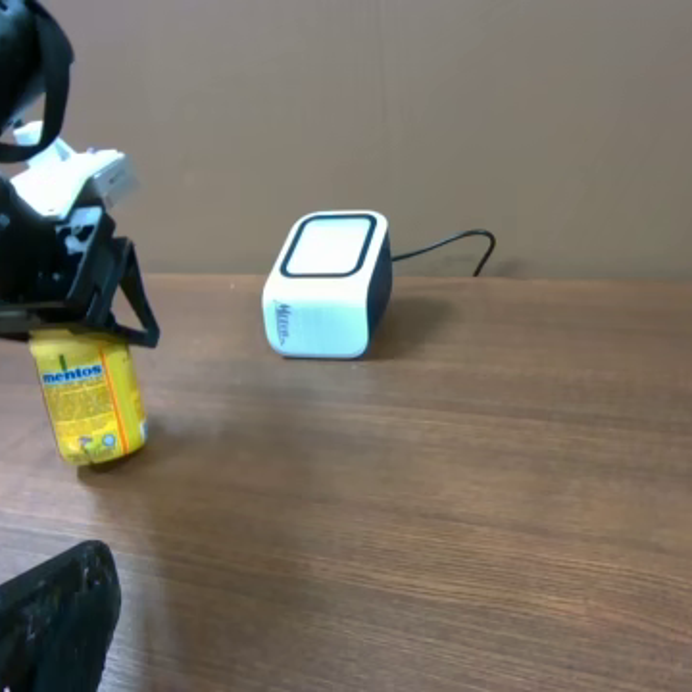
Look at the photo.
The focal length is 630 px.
side-to-side offset of the yellow container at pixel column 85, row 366 from fingertips
Give it in centimeters. Answer: left 21.0
What advance is still needed to bring the fingertips level with the yellow container, in centimeters? Leave out the unit. Answer: 27.3
